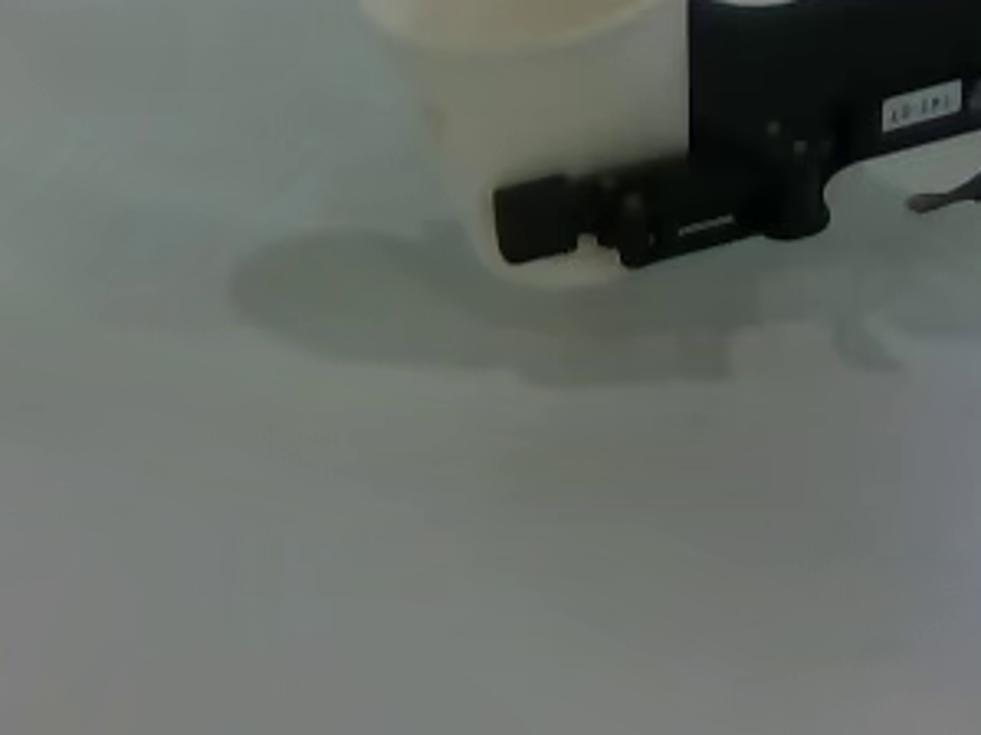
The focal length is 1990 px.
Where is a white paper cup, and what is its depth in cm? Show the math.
Pixel: (529, 8)
Endpoints: (418, 102), (685, 73)
Size in pixels = sqrt((685 - 418)^2 + (102 - 73)^2) = 269 px
Physical size ≈ 6.2 cm
Distance = focal length * physical size / size in pixels = 1990 * 6.2 / 269 = 45.9 cm
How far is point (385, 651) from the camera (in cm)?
39.8
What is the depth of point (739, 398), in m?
0.496
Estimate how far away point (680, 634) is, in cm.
41.3
